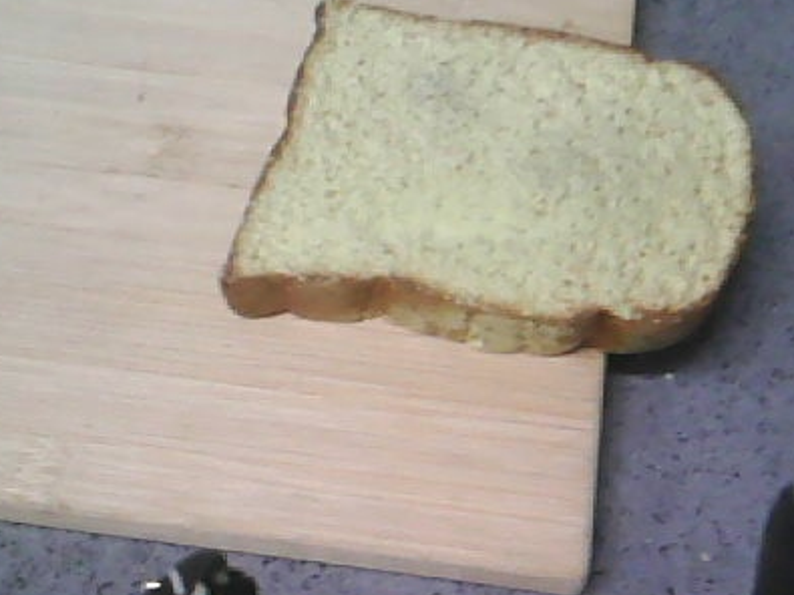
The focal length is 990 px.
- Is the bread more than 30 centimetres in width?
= No.
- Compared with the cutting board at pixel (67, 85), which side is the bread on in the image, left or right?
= right
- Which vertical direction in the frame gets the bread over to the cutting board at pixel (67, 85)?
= up
